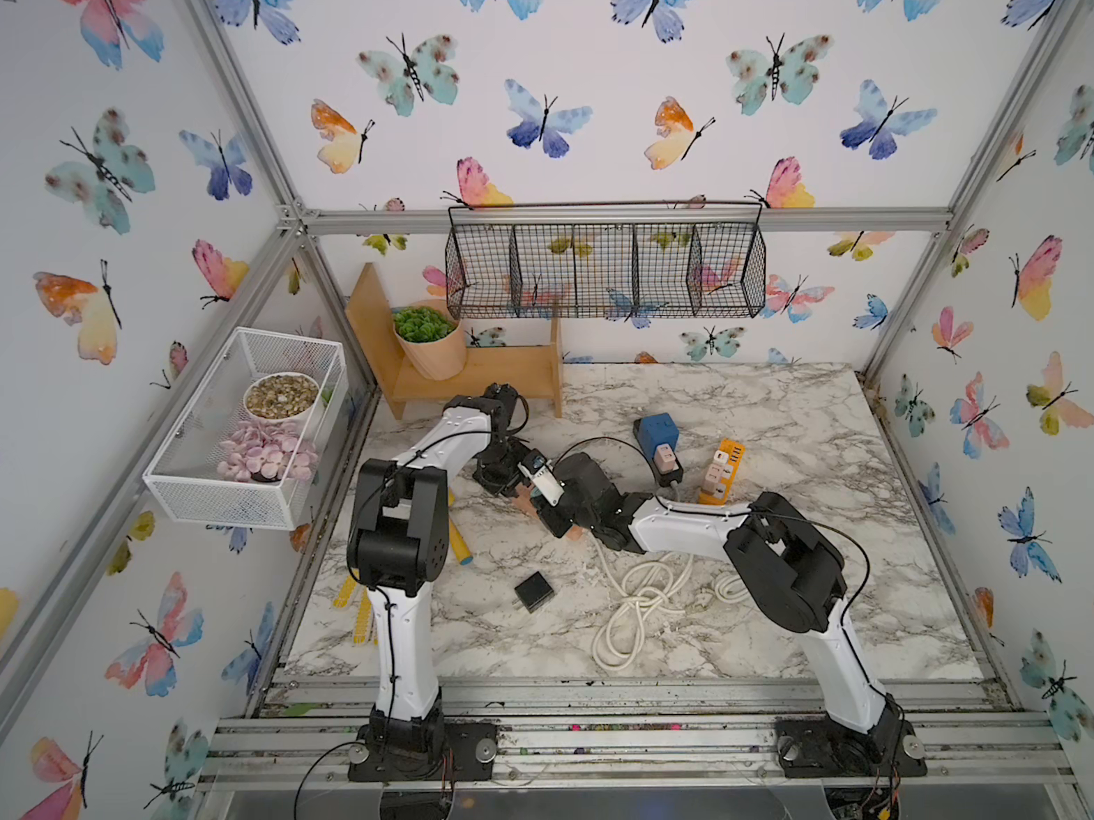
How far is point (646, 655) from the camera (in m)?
0.839
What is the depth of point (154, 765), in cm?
67.6
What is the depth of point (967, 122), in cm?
84.4
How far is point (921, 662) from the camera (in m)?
0.837
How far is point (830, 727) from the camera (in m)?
0.674
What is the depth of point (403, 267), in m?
1.045
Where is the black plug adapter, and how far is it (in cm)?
(533, 591), 88.6 cm
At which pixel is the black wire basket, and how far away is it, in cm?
(709, 259), 100.1 cm
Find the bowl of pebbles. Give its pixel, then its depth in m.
(284, 396), 0.725 m
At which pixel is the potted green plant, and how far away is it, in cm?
(430, 334), 103.1 cm
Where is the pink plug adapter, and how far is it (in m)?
(665, 460), 0.988 m
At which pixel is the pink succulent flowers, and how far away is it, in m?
(255, 450), 0.631 m
